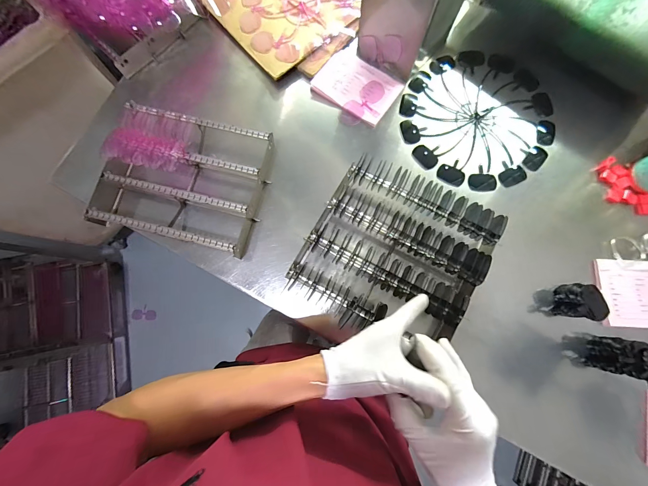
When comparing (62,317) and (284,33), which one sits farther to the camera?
(62,317)

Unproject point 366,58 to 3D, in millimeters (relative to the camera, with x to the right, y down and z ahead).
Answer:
(99, -430, 652)

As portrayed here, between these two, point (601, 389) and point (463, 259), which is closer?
point (463, 259)

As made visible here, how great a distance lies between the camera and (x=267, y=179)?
61.3 centimetres

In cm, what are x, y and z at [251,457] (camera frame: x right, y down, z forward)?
(-6.2, 18.6, 24.3)

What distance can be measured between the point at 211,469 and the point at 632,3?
3.034 feet

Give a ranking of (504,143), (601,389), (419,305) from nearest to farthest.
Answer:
(419,305)
(504,143)
(601,389)

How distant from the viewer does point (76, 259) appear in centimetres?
116.4

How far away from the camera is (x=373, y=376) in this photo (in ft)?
0.949

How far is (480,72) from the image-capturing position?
0.633 metres

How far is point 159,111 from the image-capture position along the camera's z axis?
22.94 inches

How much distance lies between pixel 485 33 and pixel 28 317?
1603 millimetres

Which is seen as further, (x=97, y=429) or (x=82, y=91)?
(x=82, y=91)

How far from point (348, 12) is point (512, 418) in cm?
155.2

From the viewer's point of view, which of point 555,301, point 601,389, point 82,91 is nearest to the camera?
point 555,301

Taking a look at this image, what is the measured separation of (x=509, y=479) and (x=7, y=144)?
215.1 cm

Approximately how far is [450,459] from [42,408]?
144.9cm

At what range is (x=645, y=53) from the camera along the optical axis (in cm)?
50.3

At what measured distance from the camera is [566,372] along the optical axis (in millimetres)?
1089

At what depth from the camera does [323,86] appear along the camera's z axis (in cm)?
63.2

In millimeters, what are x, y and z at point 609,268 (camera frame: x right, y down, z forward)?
(549, 48, 540)

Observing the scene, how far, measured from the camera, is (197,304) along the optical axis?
155.2cm

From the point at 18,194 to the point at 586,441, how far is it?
212.3cm
